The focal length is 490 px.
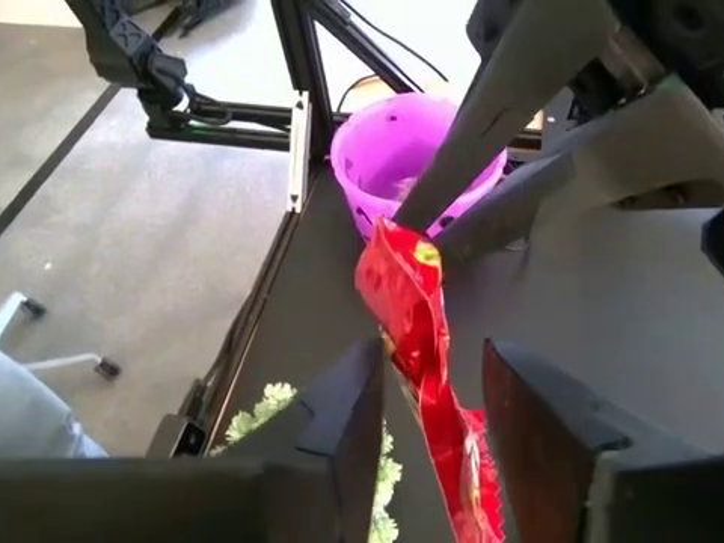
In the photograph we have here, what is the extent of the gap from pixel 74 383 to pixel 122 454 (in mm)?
291

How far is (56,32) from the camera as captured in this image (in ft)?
8.522

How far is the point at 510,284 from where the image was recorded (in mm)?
548

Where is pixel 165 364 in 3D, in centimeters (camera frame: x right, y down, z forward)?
(-56.4, 26.7, 143.6)

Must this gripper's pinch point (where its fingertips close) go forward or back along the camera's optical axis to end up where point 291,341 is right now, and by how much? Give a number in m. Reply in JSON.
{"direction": "forward", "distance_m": 0.435}

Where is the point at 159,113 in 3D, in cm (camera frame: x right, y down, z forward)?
(-29.3, -22.8, 72.2)

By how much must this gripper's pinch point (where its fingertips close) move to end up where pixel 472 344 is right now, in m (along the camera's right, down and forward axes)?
(0.101, 0.059, 0.405)

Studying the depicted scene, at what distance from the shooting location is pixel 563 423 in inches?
2.55

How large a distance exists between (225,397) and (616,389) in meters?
0.396

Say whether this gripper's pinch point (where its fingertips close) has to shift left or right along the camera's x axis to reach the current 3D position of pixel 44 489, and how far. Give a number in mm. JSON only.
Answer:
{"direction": "left", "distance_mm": 40}

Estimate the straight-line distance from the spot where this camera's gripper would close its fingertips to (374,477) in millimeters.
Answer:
31

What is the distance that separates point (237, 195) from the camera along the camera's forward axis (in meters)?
1.785

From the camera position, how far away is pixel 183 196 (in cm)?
182.0

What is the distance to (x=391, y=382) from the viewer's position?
0.502m

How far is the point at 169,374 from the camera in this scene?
1412 millimetres

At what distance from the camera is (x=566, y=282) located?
540 mm

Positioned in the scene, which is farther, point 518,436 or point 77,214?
point 77,214

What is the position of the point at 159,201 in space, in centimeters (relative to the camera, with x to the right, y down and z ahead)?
(-73.6, -25.6, 182.0)

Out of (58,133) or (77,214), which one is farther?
(58,133)

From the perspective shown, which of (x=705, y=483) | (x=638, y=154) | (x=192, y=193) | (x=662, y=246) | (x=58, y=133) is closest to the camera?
(x=705, y=483)

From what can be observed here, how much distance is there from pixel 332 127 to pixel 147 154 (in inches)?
61.52

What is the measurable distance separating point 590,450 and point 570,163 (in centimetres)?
7.0

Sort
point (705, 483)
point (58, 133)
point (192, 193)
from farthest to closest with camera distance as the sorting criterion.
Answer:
point (58, 133) > point (192, 193) > point (705, 483)

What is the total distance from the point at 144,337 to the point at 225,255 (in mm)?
350

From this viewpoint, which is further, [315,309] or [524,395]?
[315,309]

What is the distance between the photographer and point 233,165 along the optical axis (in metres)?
1.882

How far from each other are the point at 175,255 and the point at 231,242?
0.190 meters
